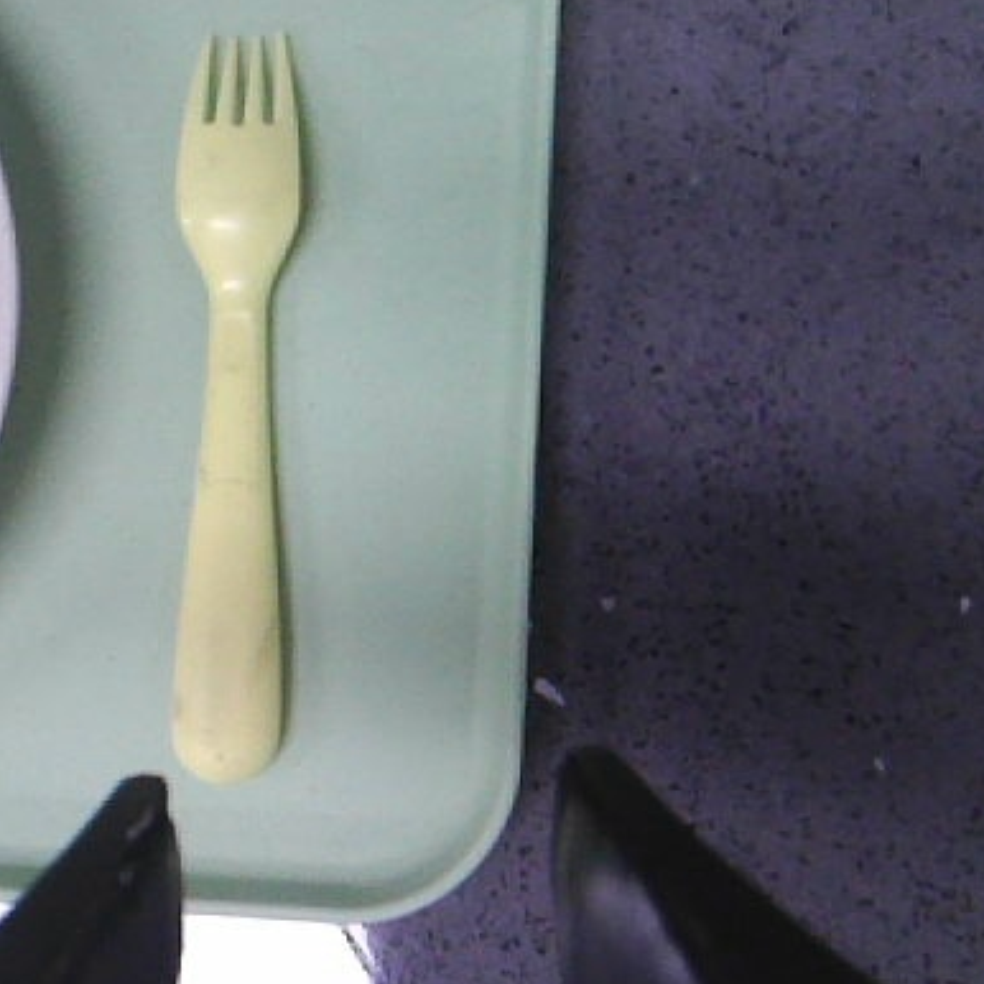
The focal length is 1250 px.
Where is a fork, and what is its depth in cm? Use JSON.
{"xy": [240, 131], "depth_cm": 26.1}
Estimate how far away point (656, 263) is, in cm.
26.8
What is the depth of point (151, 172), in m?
0.27
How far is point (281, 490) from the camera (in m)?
0.26
